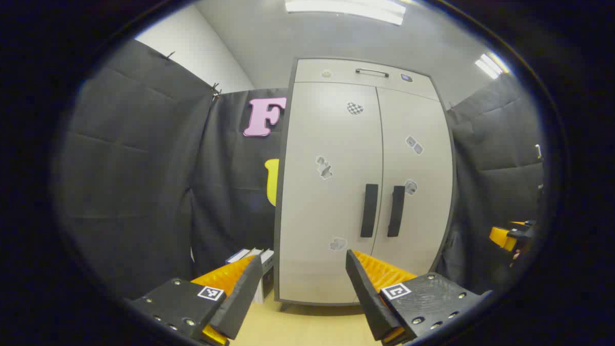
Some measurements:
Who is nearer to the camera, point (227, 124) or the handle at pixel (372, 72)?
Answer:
The handle at pixel (372, 72).
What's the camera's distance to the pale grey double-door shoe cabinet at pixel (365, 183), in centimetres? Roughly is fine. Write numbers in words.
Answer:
Forty-one centimetres.
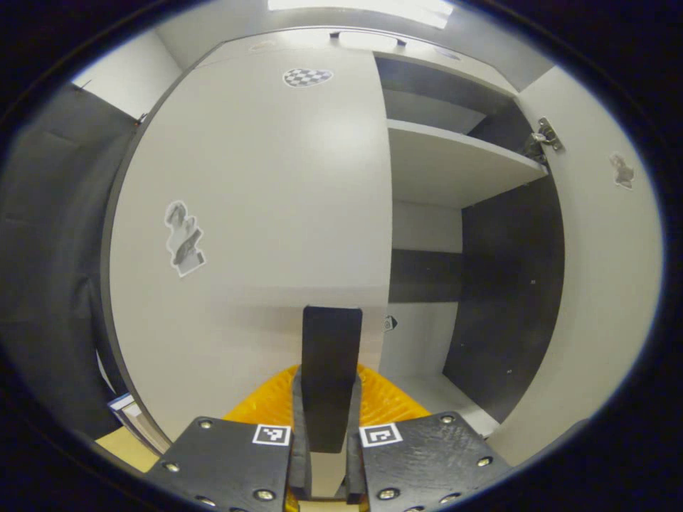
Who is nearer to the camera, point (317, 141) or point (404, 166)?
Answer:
Point (317, 141).
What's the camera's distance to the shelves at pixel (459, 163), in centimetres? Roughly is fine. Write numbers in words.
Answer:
Twenty-six centimetres.
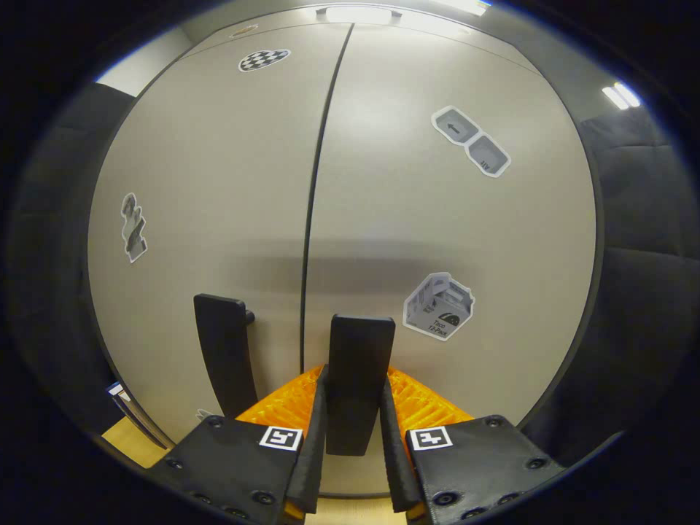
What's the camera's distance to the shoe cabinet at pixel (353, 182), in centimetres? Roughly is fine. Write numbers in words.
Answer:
Thirteen centimetres.
